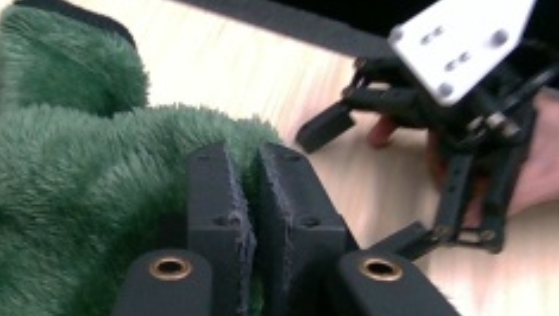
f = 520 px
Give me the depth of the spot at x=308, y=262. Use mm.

Approx. 81 millimetres

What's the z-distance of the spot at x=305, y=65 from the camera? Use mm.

Approx. 446 millimetres

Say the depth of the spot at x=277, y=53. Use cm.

Approx. 44.9 centimetres

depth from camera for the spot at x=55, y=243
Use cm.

Approx. 10.3 centimetres

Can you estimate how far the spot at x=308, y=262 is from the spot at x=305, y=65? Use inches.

Approx. 14.9 inches

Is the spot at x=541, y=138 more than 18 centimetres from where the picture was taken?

Yes

